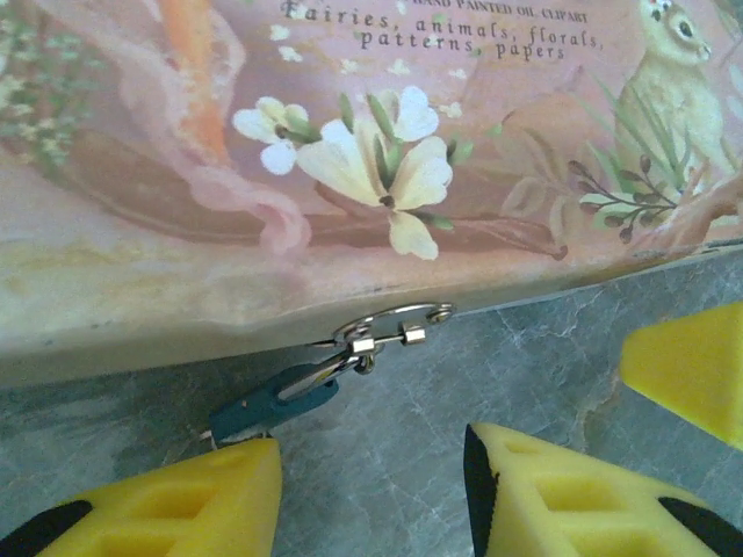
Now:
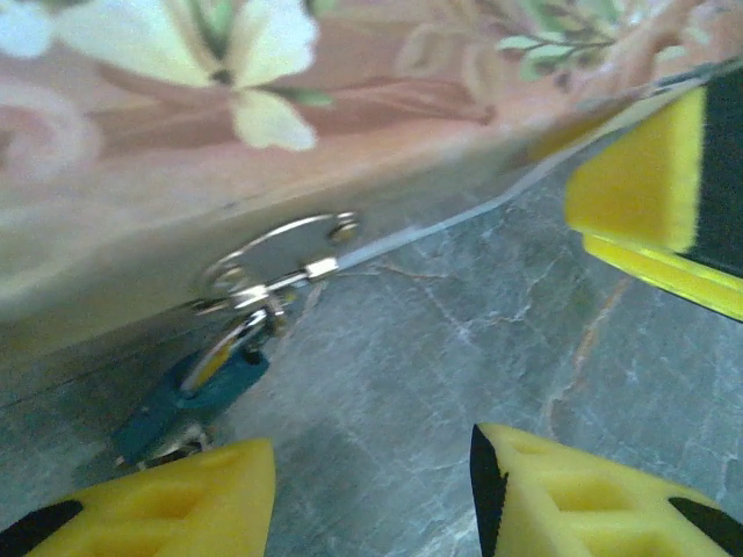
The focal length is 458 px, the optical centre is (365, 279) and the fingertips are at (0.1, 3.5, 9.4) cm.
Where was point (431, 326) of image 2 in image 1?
[490, 329]
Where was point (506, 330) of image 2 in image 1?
[553, 343]
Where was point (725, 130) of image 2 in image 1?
out of view
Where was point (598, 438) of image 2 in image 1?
[625, 451]
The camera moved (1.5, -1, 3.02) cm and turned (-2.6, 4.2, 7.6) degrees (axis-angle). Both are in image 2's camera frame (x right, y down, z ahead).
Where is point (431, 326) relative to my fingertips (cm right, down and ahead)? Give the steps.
Same point in image 1: (490, 329)
Lens distortion: small
Corrected for the turn = (490, 329) rotated by (2.6, -4.2, -7.6) degrees = (458, 293)
Parallax in y = 293 - 326 = -33 px
Pixels from centre = 293 - 279 = 14 px
Depth = (focal length · move down - pixels from centre · move ahead) / parallax = (458 · (-1) - 14 · 3.02) / (-33) = (-458 - 42.28) / (-33) = -500.28 / (-33) = 15.2 cm
Right of the camera = (x - centre x) · depth / focal length = (431 - 365) · 15.2 / 458 = 2.2 cm
Down from the camera = (y - centre y) · depth / focal length = (326 - 279) · 15.2 / 458 = 1.6 cm
Offset = (right, down, depth) - fingertips = (2.2, 1.6, 15.2) - (0.1, 3.5, 9.4) = (2.1, -1.9, 5.8) cm
Would closing now pinch that exact spot? no
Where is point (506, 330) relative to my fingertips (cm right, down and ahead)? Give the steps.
Same point in image 1: (553, 343)
Lens distortion: small
Corrected for the turn = (553, 343) rotated by (2.6, -4.2, -7.6) degrees = (519, 298)
Parallax in y = 298 - 330 = -32 px
Pixels from centre = 298 - 279 = 19 px
Depth = (focal length · move down - pixels from centre · move ahead) / parallax = (458 · (-1) - 19 · 3.02) / (-32) = (-458 - 57.38) / (-32) = -515.38 / (-32) = 16.1 cm
Right of the camera = (x - centre x) · depth / focal length = (506 - 365) · 16.1 / 458 = 5.0 cm
Down from the camera = (y - centre y) · depth / focal length = (330 - 279) · 16.1 / 458 = 1.8 cm
Offset = (right, down, depth) - fingertips = (5.0, 1.8, 16.1) - (0.1, 3.5, 9.4) = (4.9, -1.7, 6.7) cm
Would closing now pinch that exact spot? no
